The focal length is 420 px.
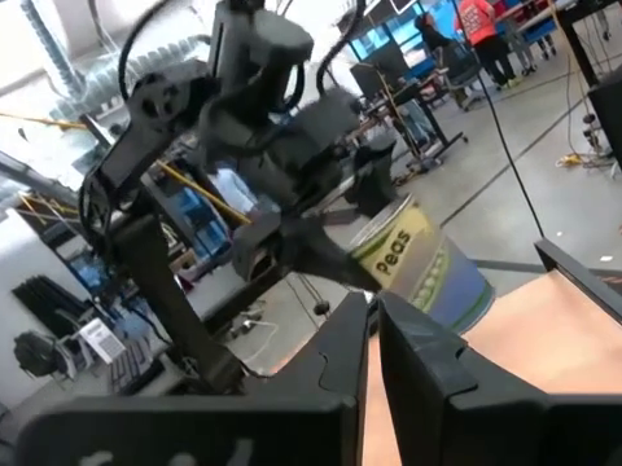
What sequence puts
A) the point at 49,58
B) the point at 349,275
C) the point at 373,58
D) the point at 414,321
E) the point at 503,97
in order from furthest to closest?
the point at 503,97
the point at 373,58
the point at 49,58
the point at 349,275
the point at 414,321

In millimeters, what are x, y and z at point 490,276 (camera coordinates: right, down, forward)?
(976, 236, 2224)

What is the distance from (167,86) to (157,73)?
27 mm

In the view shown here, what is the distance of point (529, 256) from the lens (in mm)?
2153

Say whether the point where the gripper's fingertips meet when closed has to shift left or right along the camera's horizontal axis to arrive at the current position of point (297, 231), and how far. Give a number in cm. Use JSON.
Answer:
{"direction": "left", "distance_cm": 2.6}

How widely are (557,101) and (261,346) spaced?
3.444m

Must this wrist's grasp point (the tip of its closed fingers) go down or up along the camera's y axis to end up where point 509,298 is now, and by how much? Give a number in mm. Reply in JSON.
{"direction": "down", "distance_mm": 40}

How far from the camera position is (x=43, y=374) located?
3.984 m

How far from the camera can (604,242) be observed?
1.871 metres

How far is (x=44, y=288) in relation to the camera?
4.426m

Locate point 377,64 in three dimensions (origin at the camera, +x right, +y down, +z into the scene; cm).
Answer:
(68.0, -171.1, 422.0)

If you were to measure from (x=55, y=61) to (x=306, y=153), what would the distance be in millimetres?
3826

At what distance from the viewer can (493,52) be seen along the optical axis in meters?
4.600

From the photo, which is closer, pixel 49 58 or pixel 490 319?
pixel 490 319

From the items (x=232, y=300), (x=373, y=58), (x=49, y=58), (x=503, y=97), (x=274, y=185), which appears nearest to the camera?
(x=274, y=185)

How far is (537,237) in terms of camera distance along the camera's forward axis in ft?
7.391

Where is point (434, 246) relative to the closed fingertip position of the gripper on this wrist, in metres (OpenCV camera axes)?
(0.071, -0.009, 0.186)

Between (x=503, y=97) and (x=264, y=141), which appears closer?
(x=264, y=141)

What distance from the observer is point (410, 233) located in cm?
28.8

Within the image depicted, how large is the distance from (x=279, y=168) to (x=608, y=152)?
2.862 meters

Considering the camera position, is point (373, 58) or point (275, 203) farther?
point (373, 58)

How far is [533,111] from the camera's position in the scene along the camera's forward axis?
13.013 ft

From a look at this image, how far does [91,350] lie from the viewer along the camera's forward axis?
11.633ft

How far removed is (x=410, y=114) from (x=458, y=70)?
0.785 meters

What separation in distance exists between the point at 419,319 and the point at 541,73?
18.994ft

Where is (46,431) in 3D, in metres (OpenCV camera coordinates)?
(-0.022, 0.017, 0.037)

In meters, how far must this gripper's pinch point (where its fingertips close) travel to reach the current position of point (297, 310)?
3.156
